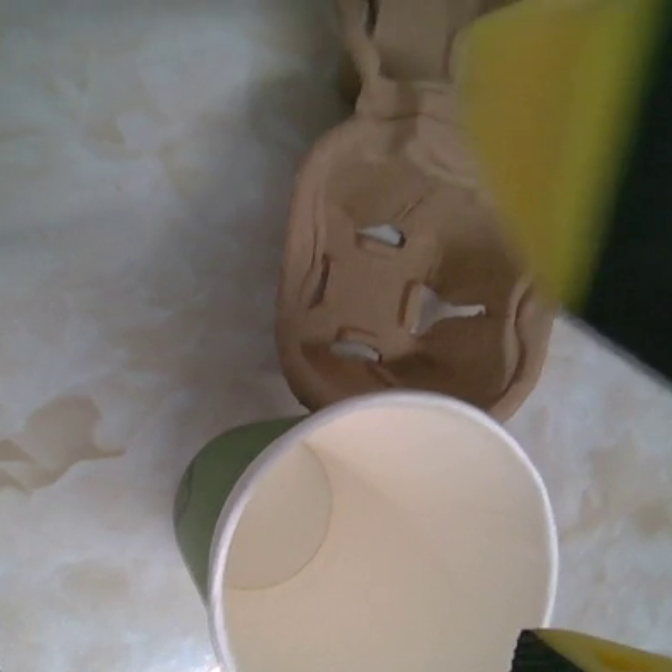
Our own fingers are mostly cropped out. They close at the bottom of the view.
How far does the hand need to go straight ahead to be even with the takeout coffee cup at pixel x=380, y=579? 10.3 cm.
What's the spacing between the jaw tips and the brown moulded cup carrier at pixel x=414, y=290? Around 20.7 cm to the brown moulded cup carrier at pixel x=414, y=290.
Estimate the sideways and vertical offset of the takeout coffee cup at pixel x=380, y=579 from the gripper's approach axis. To center the takeout coffee cup at pixel x=380, y=579 on the tool axis, the gripper moves 4.1 cm right and 7.2 cm down.
